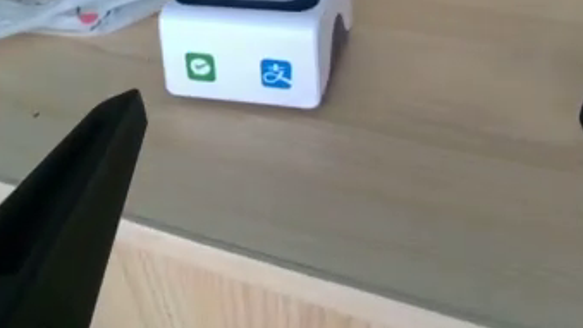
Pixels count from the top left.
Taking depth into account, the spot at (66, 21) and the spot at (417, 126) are 27.1cm apart.
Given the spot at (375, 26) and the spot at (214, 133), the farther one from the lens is the spot at (375, 26).
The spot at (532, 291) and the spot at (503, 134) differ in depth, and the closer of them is the spot at (532, 291).
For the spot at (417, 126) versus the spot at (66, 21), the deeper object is the spot at (66, 21).
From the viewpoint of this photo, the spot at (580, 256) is 24.6cm away.
